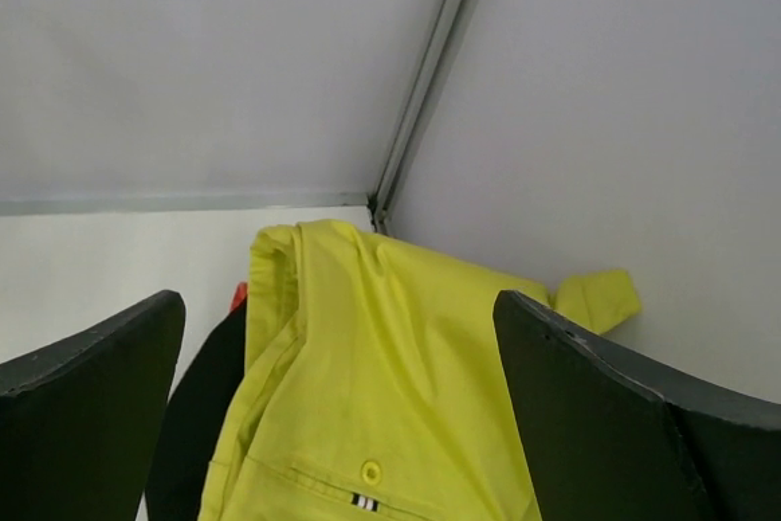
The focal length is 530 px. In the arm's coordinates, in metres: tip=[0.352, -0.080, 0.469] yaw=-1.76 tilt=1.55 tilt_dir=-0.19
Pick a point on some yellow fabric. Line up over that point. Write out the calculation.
Yellow fabric: at (373, 395)
Where the gripper would land: (279, 483)
Error right in the picture ≈ 0.065 m
Error up in the picture ≈ 0.069 m
Picture right, in the arm's axes = (cos(yaw), sin(yaw)) = (cos(-1.76), sin(-1.76)) = (-0.188, -0.982)
Picture up, in the arm's axes = (-sin(yaw), cos(yaw)) = (0.982, -0.188)
Move = error right × picture right + error up × picture up = 0.065 × (-0.188, -0.982) + 0.069 × (0.982, -0.188) = (0.056, -0.077) m
Goal = tip + move = (0.352, -0.080) + (0.056, -0.077) = (0.408, -0.157) m
Length of the move = √(0.056² + (-0.077)²) = 0.095 m
Already lined up (within 0.02 m)? 0.095 ≥ 0.02, so no
